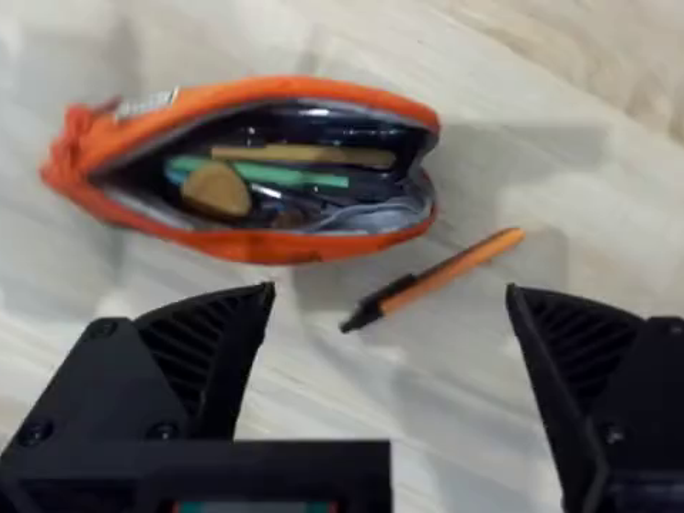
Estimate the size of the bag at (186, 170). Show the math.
Real span ≈ 21.0 cm
Opposite edges: (42, 170), (422, 170)
Apparent span = 422 - 42 = 380 px
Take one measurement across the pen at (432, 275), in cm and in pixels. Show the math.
Real span ≈ 14.4 cm
Opposite edges: (340, 323), (521, 230)
Apparent span = √((521 - 340)² + (323 - 230)²) = 203 px
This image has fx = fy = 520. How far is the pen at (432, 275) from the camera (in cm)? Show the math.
Depth = focal length · real span / apparent span = 520 · 14.4 / 203 = 36.9 cm
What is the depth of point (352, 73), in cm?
34.4
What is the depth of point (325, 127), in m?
0.32
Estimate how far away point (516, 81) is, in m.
0.35
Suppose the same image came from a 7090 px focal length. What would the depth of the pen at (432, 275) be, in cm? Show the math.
Depth = focal length · real span / apparent span = 7090 · 14.4 / 203 = 502.9 cm
